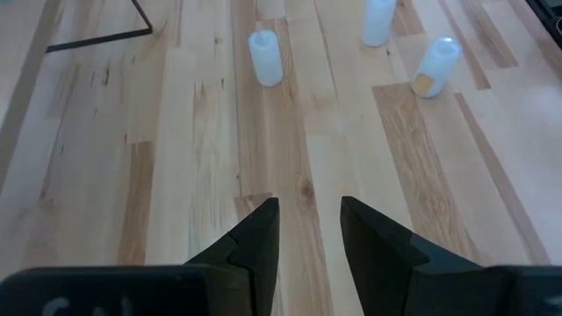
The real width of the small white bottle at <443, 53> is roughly 3 centimeters.
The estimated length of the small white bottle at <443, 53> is 6 centimeters.
